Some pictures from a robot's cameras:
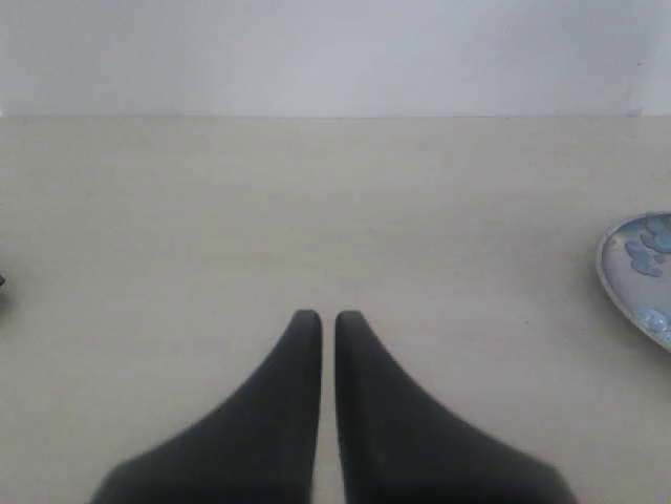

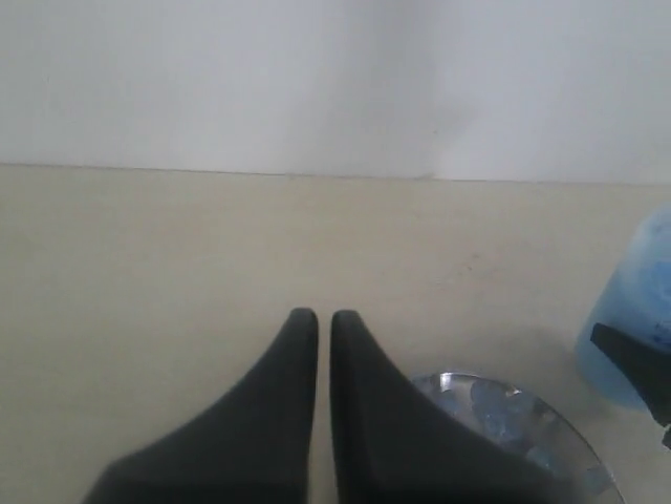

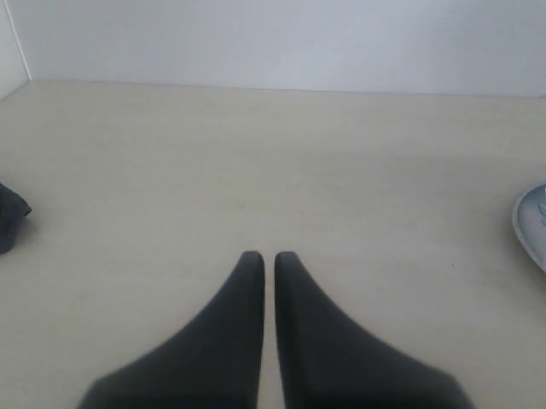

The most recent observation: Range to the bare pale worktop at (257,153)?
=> 509 millimeters
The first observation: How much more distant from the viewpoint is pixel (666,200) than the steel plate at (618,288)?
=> 121 millimeters
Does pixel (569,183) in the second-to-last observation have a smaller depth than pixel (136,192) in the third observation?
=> No
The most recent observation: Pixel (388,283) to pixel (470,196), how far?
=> 163 millimeters
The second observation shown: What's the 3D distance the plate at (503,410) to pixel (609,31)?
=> 375 millimeters
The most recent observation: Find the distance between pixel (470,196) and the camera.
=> 436 millimeters
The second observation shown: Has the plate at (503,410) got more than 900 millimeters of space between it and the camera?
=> No
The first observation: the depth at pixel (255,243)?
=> 453 millimeters
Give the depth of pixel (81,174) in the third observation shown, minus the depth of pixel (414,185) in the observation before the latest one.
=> -120 millimeters
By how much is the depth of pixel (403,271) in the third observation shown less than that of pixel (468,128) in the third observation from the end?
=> 298 millimeters
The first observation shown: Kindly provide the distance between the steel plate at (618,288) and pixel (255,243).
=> 284 millimeters
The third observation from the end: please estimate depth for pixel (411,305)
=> 380 millimeters
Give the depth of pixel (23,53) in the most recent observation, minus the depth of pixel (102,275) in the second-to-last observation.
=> 253 millimeters
